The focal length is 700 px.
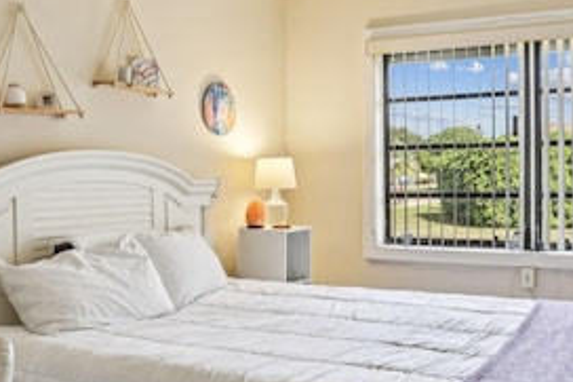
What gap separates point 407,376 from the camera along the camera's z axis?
201 cm

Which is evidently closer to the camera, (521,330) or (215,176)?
(521,330)

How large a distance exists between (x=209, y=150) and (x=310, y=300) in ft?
4.47

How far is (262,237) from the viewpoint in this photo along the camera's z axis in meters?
4.19

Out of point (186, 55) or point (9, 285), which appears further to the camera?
point (186, 55)

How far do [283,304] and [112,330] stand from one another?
30.9 inches

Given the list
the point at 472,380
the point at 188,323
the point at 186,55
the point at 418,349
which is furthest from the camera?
the point at 186,55

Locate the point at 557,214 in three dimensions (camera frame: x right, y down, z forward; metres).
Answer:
(1.62, 0.14, 4.10)

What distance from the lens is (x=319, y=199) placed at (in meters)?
4.83

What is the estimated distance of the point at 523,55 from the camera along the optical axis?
13.7 feet

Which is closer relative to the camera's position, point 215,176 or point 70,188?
point 70,188

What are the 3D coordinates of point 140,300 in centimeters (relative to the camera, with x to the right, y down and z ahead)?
(-59, 44, 289)

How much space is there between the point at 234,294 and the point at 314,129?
5.81ft

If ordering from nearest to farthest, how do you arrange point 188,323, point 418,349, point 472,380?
1. point 472,380
2. point 418,349
3. point 188,323

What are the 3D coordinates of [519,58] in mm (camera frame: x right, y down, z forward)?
(1421, -809, 4182)

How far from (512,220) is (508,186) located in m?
0.21

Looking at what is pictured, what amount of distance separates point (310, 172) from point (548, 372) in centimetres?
300

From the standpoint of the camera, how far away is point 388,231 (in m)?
4.67

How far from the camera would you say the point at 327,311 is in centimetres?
298

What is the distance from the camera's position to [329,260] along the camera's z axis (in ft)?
15.7

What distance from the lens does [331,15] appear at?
4.76 metres

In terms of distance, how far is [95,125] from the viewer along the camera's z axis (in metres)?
3.42

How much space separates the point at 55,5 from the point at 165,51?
29.1 inches
